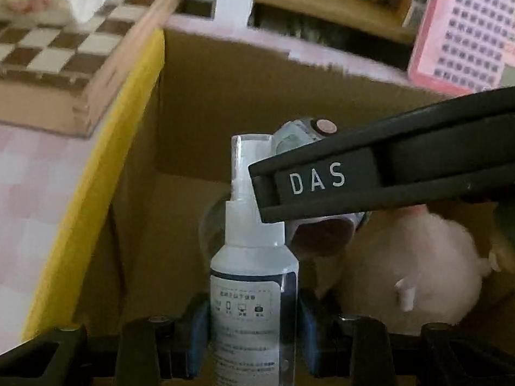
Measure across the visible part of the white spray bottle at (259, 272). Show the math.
Actual size: about 2.7 cm
Opposite edges: (211, 271), (297, 273)
Size in pixels = sqrt((297 - 211)^2 + (273 - 271)^2) = 86 px
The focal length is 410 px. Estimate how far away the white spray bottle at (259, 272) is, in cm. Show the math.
Distance = focal length * actual size / size in pixels = 410 * 2.7 / 86 = 12.9 cm
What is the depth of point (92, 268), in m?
0.142
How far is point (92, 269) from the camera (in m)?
0.142
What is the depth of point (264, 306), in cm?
12.0
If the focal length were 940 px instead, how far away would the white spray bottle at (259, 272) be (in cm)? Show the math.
Distance = focal length * actual size / size in pixels = 940 * 2.7 / 86 = 29.5 cm
